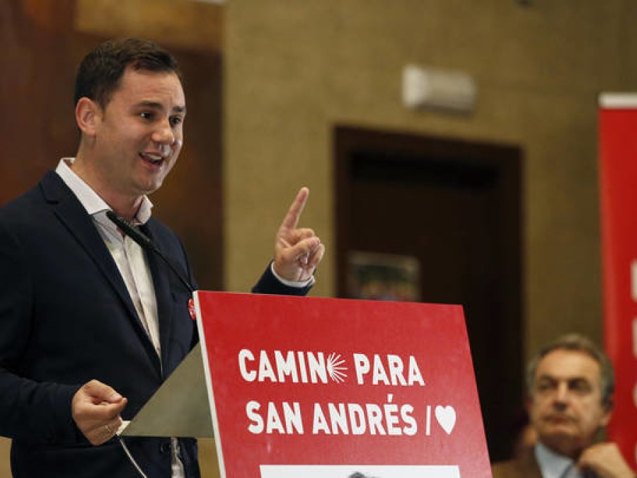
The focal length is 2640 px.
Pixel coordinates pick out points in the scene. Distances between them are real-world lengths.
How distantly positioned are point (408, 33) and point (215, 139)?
1.46 m

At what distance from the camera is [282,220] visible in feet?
34.0

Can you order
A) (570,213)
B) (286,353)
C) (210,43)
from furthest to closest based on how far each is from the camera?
(570,213) → (210,43) → (286,353)

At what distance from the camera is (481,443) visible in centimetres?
410

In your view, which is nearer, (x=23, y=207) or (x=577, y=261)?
(x=23, y=207)

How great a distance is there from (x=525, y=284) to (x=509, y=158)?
556 mm

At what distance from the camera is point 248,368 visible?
371 centimetres

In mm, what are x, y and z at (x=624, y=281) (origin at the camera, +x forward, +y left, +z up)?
(9564, -1109, -154)

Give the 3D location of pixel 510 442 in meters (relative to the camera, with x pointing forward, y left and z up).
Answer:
(11.46, -0.83, -0.88)

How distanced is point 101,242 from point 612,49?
323 inches

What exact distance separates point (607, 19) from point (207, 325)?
28.4ft

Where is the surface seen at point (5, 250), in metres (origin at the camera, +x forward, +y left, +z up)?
(3.98, 0.47, -0.02)

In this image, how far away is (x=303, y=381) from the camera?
12.5ft

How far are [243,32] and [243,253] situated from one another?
88 cm

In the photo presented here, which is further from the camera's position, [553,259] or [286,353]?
[553,259]

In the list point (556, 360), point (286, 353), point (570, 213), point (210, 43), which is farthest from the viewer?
point (570, 213)

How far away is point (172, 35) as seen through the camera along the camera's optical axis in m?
9.83

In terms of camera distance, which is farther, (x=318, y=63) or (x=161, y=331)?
(x=318, y=63)

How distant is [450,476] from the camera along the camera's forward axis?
3955mm

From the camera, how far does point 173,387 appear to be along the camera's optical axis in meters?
3.63

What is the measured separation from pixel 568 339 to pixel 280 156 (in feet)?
7.72

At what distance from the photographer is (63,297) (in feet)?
13.1

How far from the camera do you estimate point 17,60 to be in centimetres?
912
